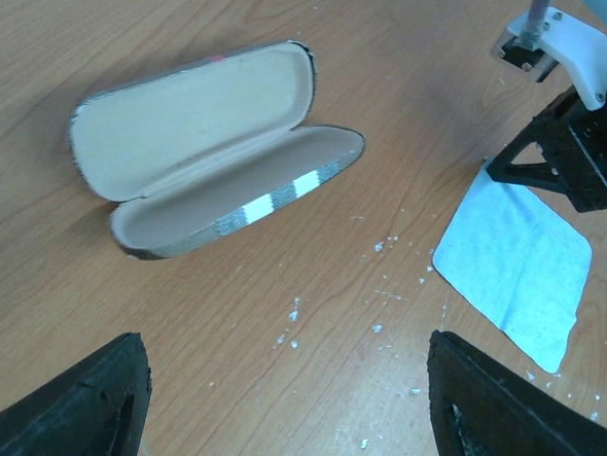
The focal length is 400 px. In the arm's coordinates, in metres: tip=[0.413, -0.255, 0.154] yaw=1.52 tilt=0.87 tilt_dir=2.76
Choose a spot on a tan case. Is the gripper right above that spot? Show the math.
Tan case: at (201, 147)
Where the gripper would land: (194, 363)
Offset right in the picture: about -0.008 m
Offset up in the picture: about 0.127 m
Picture right, in the arm's axes = (cos(yaw), sin(yaw)) = (cos(1.52), sin(1.52)) = (0.051, 0.999)
Picture up, in the arm's axes = (-sin(yaw), cos(yaw)) = (-0.999, 0.051)
Move = offset right * picture right + offset up * picture up = -0.008 * (0.051, 0.999) + 0.127 * (-0.999, 0.051) = (-0.127, -0.002) m
Goal = tip + move = (0.413, -0.255) + (-0.127, -0.002) = (0.286, -0.257) m
Distance to move = sqrt((-0.127)^2 + (-0.002)^2) = 0.127 m
Lined up (within 0.02 m)? 0.127 >= 0.02, so no
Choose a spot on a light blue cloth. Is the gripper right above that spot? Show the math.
Light blue cloth: at (516, 260)
Where the gripper would land: (194, 363)
Offset right in the picture: about 0.255 m
Offset up in the picture: about 0.080 m
Picture right, in the arm's axes = (cos(yaw), sin(yaw)) = (cos(1.52), sin(1.52)) = (0.051, 0.999)
Picture up, in the arm's axes = (-sin(yaw), cos(yaw)) = (-0.999, 0.051)
Move = offset right * picture right + offset up * picture up = 0.255 * (0.051, 0.999) + 0.080 * (-0.999, 0.051) = (-0.067, 0.259) m
Goal = tip + move = (0.413, -0.255) + (-0.067, 0.259) = (0.346, 0.004) m
Distance to move = sqrt((-0.067)^2 + 0.259^2) = 0.268 m
Lined up (within 0.02 m)? 0.268 >= 0.02, so no
